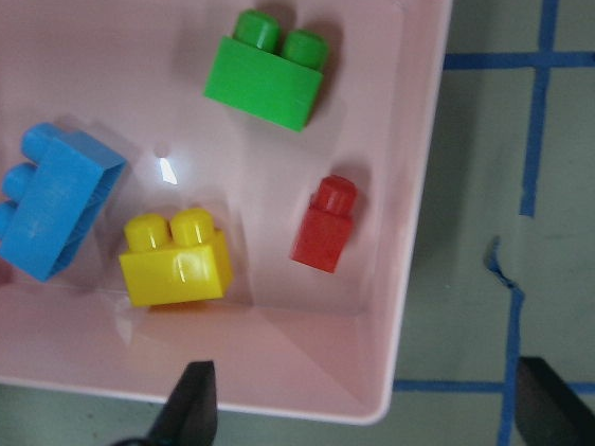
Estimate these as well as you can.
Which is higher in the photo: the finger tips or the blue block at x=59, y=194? In the photo, the blue block at x=59, y=194 appears higher than the finger tips.
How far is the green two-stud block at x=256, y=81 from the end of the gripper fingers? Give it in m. Around 0.188 meters, I'd say.
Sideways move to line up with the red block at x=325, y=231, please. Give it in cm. Roughly 1.3 centimeters left for the red block at x=325, y=231.
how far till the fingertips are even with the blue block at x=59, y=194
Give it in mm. 154 millimeters ahead.
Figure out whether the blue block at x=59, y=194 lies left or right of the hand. For the blue block at x=59, y=194, it's left.
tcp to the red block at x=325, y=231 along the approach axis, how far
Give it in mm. About 155 millimeters along the axis.
